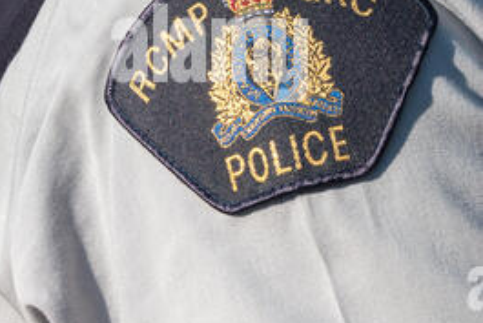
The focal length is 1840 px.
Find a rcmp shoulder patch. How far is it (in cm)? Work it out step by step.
Position in the image: (270, 72)
Opposite edges: (121, 123), (434, 13)
Apparent size = √((434 - 121)² + (123 - 13)²) = 332 px
Actual size ≈ 10.7 cm
Distance = focal length × actual size / apparent size = 1840 × 10.7 / 332 = 59.3 cm
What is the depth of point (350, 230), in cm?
57.4
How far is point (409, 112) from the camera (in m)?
0.591
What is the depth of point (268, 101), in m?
0.588
